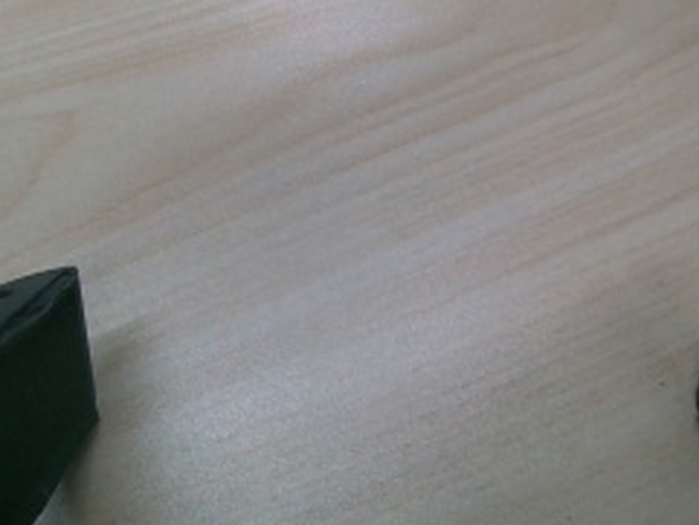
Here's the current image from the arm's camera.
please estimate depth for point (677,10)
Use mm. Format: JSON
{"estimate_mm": 136}
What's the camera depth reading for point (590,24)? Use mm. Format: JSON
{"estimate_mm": 133}
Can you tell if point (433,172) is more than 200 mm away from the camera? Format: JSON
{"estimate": false}
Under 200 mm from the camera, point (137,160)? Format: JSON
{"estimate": true}
